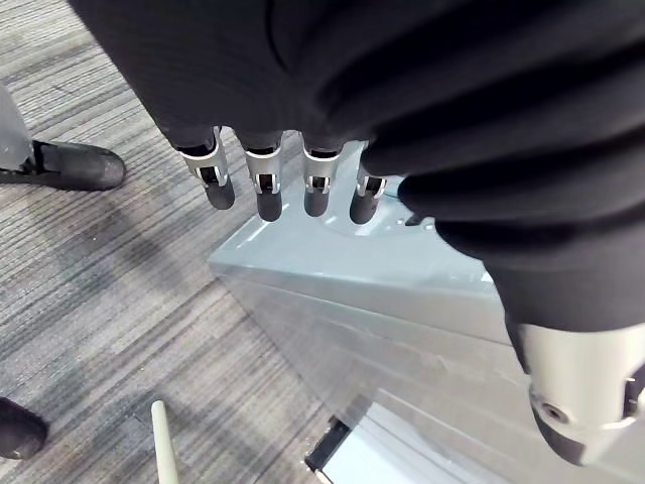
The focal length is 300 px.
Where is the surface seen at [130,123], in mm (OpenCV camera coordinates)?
(-342, -219, 513)

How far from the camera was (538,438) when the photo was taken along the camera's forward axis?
7.40 inches

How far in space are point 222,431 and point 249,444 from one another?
72mm

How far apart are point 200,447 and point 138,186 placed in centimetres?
49.5

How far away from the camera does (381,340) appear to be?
254 millimetres

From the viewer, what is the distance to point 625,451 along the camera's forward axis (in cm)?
14.1

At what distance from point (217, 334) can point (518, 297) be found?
612 millimetres

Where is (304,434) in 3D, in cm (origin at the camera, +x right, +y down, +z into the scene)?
(-6.4, 42.1, 70.8)

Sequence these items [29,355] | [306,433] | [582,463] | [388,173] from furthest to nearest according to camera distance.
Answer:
[306,433], [29,355], [582,463], [388,173]

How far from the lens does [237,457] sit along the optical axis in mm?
622

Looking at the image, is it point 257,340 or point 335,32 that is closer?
point 335,32

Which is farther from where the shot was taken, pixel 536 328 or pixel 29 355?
pixel 29 355

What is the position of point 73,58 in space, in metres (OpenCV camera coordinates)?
(-0.413, -0.309, 0.475)

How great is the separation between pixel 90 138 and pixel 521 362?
63.4 cm

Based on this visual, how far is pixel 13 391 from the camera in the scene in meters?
0.44

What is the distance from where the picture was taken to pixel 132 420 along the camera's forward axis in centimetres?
52.2

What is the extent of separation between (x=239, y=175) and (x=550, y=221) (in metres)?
0.62

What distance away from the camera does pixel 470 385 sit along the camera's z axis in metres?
0.20

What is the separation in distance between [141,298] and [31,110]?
0.33 meters

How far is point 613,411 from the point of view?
94 mm

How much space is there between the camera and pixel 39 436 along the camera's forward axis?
1.483ft

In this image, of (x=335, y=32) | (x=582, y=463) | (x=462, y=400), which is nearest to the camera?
(x=335, y=32)

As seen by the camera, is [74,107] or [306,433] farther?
[306,433]
